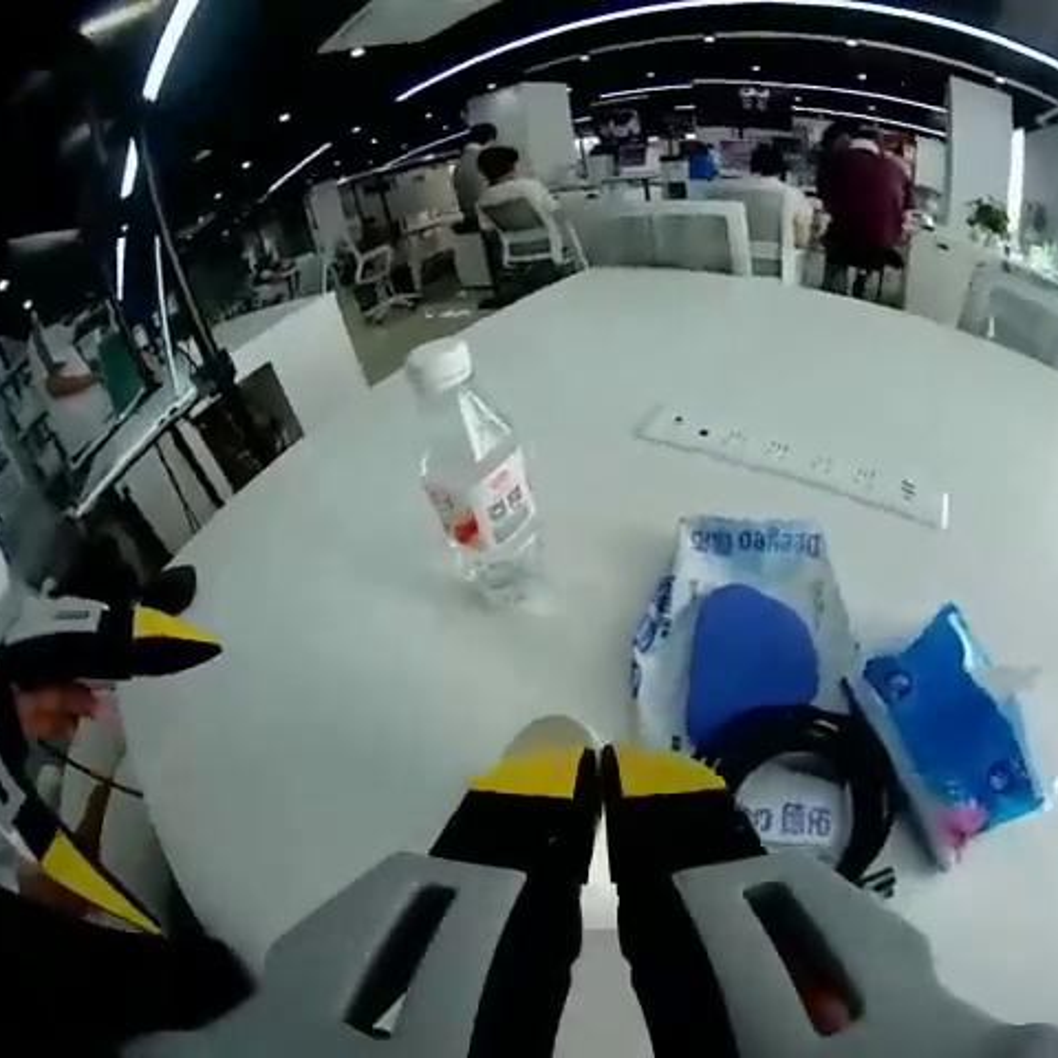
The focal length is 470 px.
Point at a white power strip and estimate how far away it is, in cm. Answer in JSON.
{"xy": [776, 452], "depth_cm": 43.9}
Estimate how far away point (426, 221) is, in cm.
420.3
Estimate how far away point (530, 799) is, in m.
0.080
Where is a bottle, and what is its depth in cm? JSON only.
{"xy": [472, 463], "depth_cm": 25.3}
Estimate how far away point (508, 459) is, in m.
0.264
